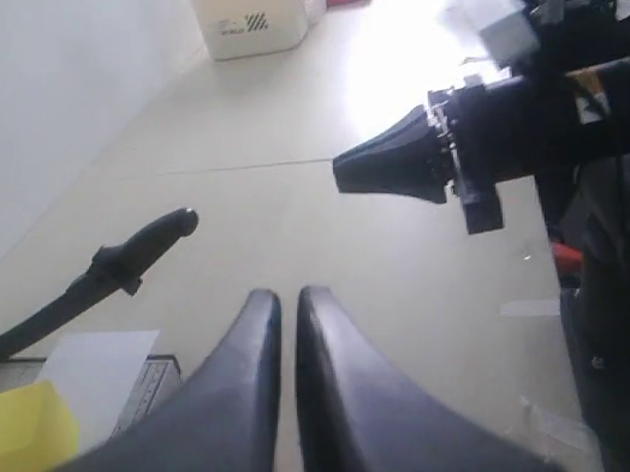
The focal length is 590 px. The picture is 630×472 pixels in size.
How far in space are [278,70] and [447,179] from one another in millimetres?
860

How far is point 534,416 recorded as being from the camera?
462mm

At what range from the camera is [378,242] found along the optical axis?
0.665 meters

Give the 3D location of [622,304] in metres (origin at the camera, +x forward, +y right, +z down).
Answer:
(0.419, 0.208, 0.046)

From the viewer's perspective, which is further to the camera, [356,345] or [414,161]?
[414,161]

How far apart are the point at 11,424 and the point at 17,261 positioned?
1.384 ft

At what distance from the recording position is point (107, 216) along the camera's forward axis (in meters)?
0.846

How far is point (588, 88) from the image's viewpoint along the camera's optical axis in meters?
0.342

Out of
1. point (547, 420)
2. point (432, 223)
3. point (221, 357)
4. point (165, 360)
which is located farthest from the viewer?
point (432, 223)

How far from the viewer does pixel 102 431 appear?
495 mm

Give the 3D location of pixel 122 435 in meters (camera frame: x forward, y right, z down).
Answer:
(0.065, -0.021, 0.021)

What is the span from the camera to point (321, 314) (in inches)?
4.07

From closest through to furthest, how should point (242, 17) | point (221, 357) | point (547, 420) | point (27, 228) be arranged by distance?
point (221, 357) < point (547, 420) < point (27, 228) < point (242, 17)

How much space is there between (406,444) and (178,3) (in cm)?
137.0

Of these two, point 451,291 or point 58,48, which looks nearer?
point 451,291

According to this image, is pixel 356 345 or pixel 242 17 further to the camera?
pixel 242 17

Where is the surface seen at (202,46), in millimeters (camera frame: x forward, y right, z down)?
(1393, -271, -458)

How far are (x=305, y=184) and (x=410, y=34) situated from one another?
521mm

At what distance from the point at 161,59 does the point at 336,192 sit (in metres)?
0.650

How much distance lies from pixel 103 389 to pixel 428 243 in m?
0.354

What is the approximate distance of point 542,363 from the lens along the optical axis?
0.498m

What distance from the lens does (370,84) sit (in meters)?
1.009

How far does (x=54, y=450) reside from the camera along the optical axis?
447mm
